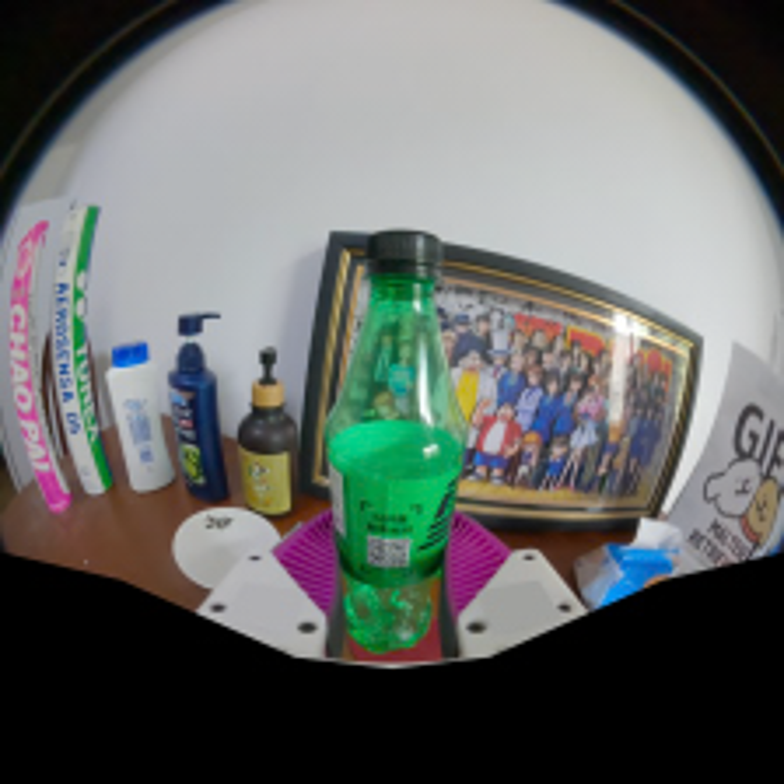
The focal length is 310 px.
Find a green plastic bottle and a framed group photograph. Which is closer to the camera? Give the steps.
Green plastic bottle: pixel (397, 428), depth ≈ 9.0 cm
Framed group photograph: pixel (593, 390), depth ≈ 35.2 cm
Comparison: 9.0 < 35.2
Answer: green plastic bottle
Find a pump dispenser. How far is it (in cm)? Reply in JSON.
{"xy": [267, 439], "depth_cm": 30.8}
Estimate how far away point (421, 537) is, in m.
0.097
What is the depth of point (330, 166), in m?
0.365
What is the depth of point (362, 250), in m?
0.342
